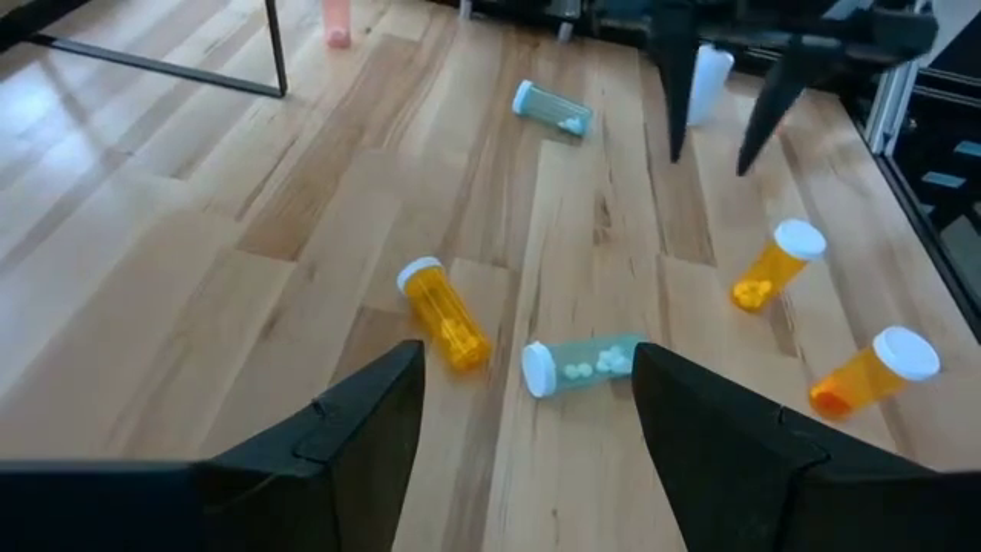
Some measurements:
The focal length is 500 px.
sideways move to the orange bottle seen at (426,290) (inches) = 1.9 to the left
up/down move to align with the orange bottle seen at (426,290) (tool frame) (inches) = 1.7 down
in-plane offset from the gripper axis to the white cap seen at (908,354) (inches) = 7.5 to the right and 2.3 down
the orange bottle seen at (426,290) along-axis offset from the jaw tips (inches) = 6.2
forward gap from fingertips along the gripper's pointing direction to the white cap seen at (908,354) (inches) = 4.5
